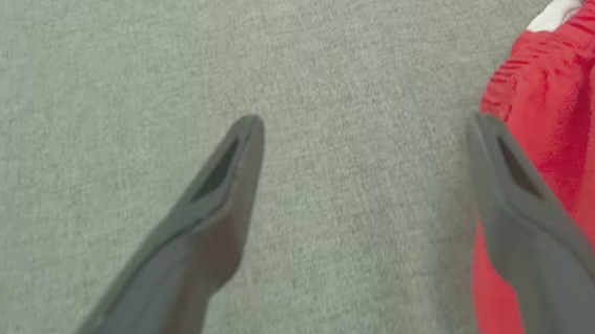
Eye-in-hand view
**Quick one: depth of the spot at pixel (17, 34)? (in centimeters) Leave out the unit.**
25.3

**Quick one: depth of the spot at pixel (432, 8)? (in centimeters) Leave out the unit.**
23.0

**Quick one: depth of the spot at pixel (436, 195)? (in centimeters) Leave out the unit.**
18.6

